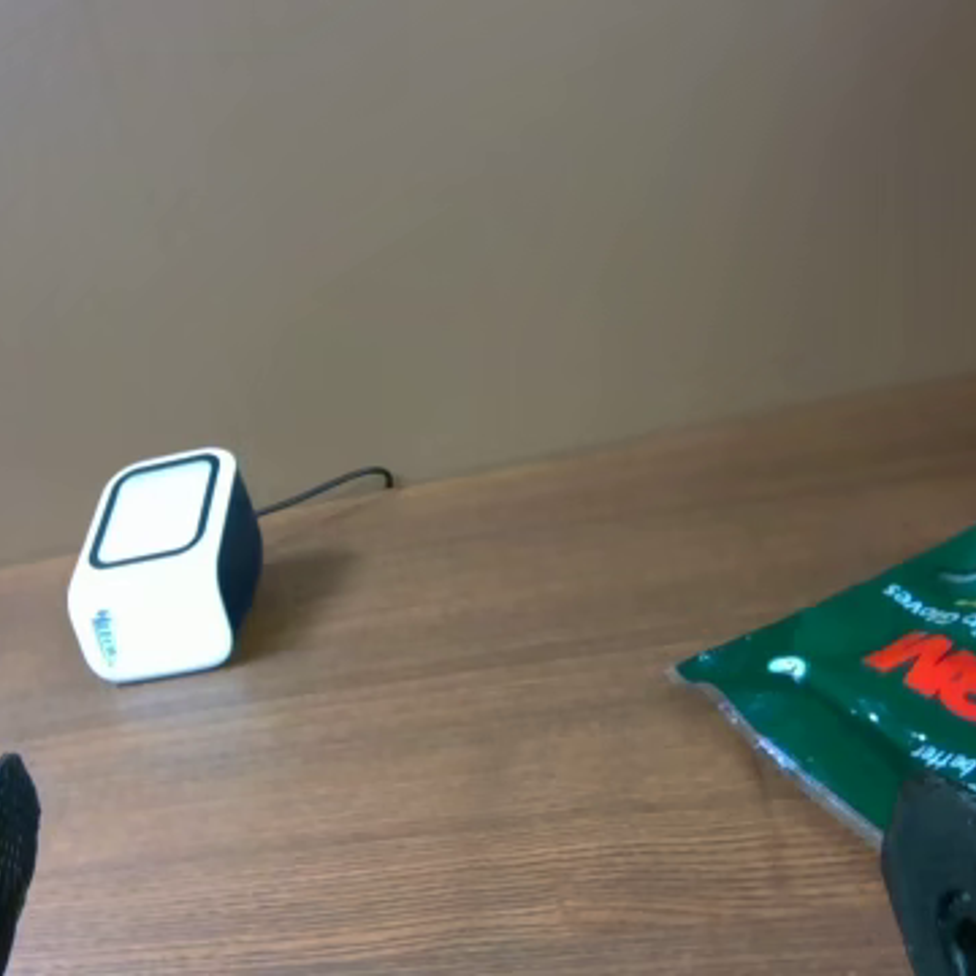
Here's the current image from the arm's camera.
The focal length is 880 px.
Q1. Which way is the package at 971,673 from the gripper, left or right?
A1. right

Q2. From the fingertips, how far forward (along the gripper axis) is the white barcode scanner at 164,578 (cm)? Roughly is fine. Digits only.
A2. 34

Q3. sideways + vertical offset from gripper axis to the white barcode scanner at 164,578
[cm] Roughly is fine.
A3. 16 to the left / 17 down

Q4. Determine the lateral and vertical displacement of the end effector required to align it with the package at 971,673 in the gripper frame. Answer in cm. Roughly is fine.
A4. 19 to the right / 13 down

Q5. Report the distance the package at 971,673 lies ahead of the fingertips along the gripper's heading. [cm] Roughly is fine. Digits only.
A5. 20

